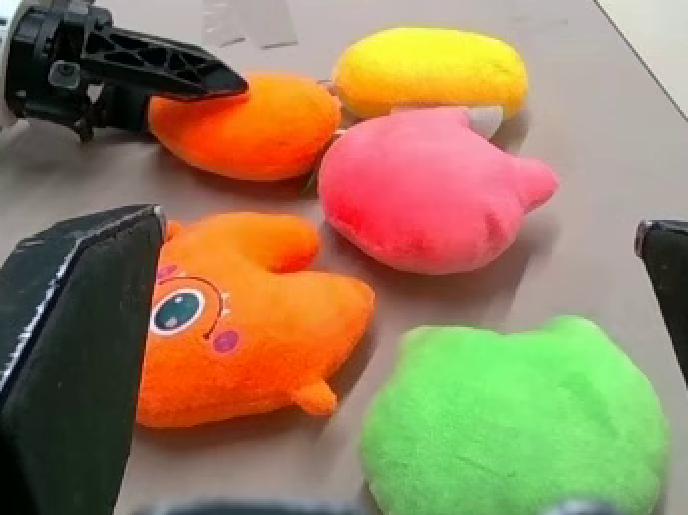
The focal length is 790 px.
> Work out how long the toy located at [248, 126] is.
~9 cm
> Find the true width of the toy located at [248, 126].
~4 cm
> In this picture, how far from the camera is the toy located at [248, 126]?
~37 cm
